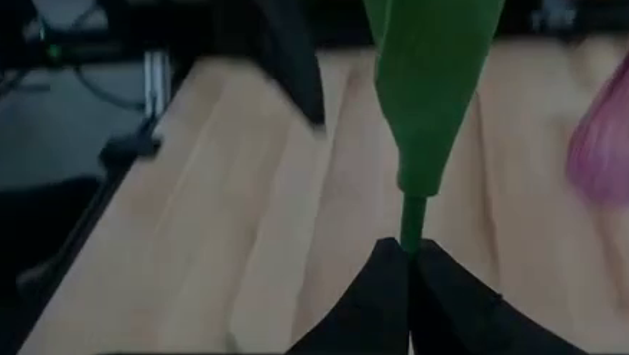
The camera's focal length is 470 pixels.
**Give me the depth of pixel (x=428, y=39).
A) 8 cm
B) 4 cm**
A

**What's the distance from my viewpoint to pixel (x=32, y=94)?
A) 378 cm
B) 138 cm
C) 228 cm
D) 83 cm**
C

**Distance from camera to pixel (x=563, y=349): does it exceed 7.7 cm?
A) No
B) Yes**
A

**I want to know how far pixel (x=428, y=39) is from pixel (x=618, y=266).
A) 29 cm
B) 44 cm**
A

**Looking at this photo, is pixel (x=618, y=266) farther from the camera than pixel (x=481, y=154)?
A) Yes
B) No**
B

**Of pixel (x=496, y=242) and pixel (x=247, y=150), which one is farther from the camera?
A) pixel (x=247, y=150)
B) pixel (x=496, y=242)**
A

